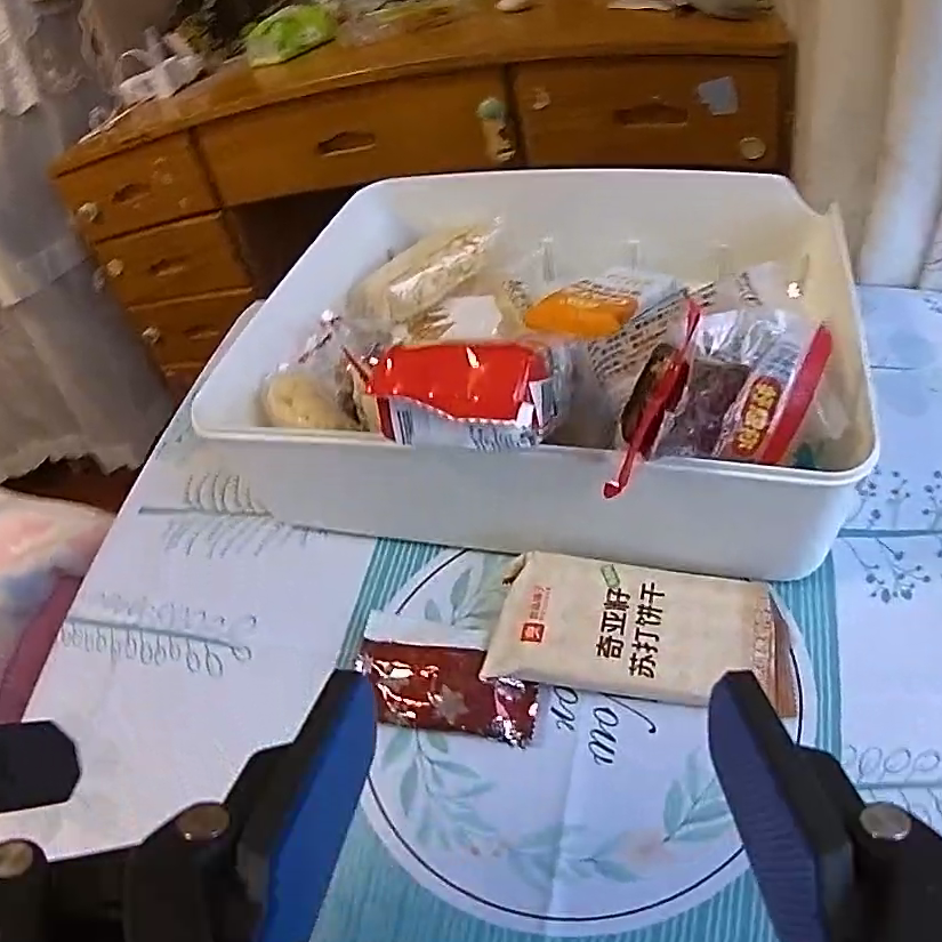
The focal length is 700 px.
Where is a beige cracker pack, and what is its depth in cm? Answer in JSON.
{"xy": [631, 641], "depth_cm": 28.6}
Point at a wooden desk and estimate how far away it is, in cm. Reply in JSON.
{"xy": [424, 114], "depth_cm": 80.6}
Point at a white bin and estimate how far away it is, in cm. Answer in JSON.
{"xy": [539, 501], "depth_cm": 29.3}
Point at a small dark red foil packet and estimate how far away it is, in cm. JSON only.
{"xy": [443, 686], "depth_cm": 29.0}
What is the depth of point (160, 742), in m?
0.301
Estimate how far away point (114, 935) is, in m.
0.062
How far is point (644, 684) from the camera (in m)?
0.274
